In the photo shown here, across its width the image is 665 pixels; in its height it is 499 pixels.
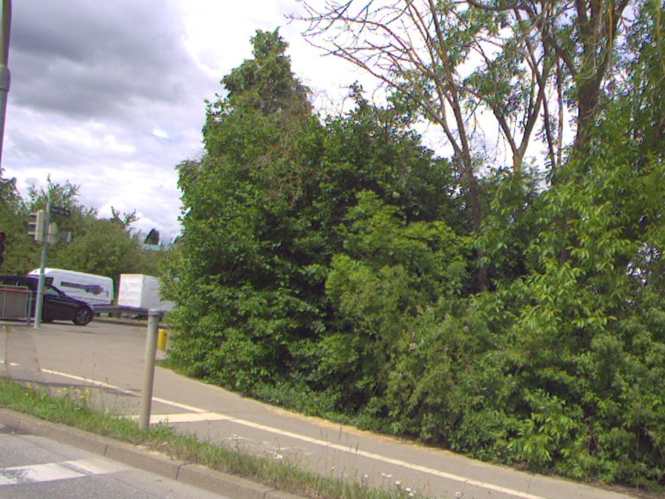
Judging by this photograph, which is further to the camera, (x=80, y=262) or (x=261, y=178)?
(x=80, y=262)

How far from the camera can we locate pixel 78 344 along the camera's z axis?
63.3ft

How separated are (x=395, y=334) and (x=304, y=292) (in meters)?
3.15

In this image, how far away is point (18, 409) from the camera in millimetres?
8189

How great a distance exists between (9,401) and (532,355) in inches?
266

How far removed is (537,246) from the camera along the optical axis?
13.6 metres

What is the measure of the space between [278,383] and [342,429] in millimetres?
2445

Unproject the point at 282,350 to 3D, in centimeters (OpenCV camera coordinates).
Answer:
(-90, 179, 1358)

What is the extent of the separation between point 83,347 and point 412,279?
10.3m

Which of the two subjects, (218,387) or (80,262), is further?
(80,262)

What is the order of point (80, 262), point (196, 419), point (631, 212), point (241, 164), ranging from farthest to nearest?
point (80, 262), point (241, 164), point (631, 212), point (196, 419)

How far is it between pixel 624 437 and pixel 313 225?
7675 millimetres

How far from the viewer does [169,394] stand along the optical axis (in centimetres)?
1232

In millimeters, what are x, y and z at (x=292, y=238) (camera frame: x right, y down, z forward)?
(-721, -186, 14225)

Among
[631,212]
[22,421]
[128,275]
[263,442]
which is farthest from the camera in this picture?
[128,275]

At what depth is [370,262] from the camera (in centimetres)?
1277

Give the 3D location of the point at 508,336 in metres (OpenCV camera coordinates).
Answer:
(2.79, 1.30, 11.24)

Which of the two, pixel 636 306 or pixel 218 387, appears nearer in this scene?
pixel 636 306

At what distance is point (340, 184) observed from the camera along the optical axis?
13.8 metres

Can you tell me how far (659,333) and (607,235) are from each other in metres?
1.56

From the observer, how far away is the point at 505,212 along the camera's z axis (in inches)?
547

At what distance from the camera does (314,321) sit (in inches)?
530

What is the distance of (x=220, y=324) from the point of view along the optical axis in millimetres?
14364
